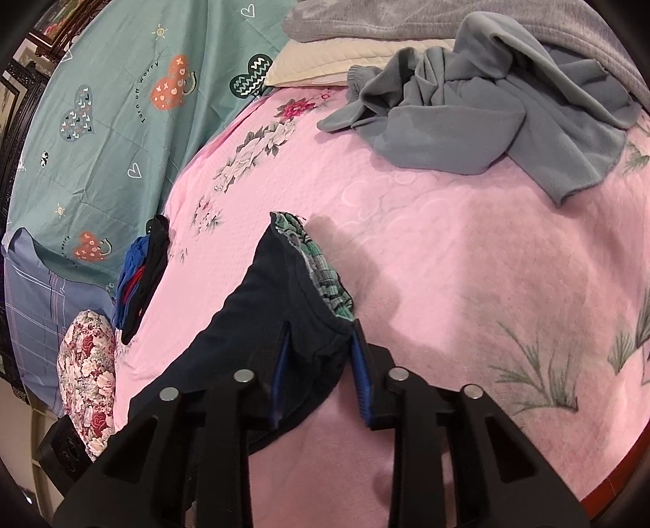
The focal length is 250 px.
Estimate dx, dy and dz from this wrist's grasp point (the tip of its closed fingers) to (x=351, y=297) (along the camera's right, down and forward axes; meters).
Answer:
(0.016, -0.018, 0.011)

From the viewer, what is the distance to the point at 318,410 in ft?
0.37

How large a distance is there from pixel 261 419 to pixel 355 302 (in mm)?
88

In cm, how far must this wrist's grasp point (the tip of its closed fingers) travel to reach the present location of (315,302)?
2.0

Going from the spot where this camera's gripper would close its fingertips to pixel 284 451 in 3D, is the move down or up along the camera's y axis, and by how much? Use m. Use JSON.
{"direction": "down", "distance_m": 0.068}

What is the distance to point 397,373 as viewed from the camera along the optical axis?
7.5cm

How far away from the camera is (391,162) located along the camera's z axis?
0.18 meters

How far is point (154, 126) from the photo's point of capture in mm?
482

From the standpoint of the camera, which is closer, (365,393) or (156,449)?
(156,449)

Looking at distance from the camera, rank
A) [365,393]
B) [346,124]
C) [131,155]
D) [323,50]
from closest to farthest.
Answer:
[365,393] → [346,124] → [323,50] → [131,155]

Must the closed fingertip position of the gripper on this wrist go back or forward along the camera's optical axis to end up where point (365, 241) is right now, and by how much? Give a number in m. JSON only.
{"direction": "forward", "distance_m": 0.031}

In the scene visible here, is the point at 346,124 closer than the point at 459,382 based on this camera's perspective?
No

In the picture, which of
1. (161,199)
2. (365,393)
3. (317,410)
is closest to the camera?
(365,393)

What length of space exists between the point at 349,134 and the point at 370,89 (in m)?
0.07

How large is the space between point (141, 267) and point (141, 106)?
1.429 feet

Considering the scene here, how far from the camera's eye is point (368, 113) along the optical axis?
0.752 ft

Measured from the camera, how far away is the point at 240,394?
68mm

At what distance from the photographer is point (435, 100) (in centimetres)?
14.4

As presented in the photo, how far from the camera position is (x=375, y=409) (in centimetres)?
6.4

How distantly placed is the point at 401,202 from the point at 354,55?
259 millimetres

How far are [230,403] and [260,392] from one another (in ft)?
0.04

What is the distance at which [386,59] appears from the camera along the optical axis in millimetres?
212

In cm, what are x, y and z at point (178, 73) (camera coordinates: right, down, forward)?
(-36.7, -49.1, 41.9)

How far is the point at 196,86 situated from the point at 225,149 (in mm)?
235

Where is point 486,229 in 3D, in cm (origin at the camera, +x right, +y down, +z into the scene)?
(8.3, -1.8, 10.5)

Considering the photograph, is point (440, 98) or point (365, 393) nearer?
point (365, 393)

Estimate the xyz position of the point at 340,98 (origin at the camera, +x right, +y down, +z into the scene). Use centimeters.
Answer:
(2.9, -26.6, 33.7)
